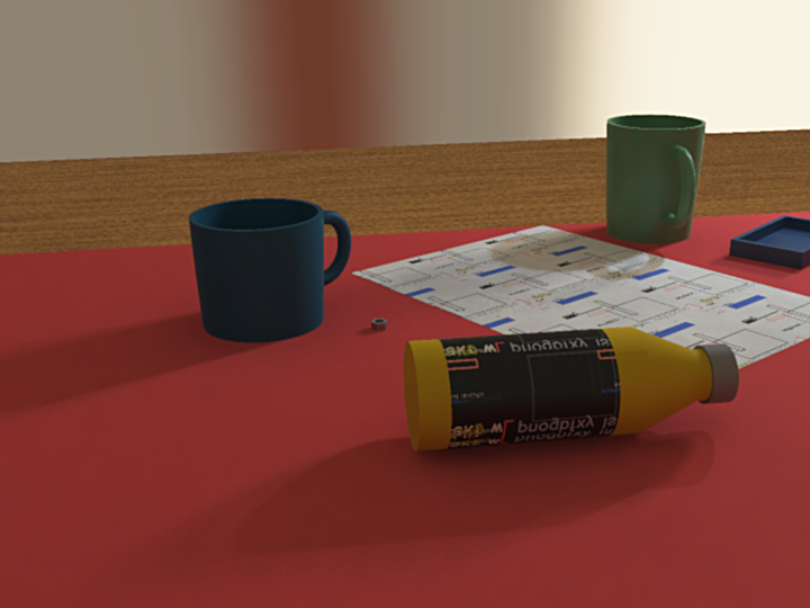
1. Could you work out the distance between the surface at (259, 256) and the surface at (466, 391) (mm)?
198
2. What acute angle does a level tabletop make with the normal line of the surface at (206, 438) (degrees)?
90
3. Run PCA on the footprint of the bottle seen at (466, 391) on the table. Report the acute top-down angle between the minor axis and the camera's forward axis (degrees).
8
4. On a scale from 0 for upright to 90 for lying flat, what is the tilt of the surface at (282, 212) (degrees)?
1
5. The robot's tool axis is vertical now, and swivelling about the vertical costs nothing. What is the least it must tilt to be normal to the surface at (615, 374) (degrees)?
58
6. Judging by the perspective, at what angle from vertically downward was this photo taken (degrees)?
70
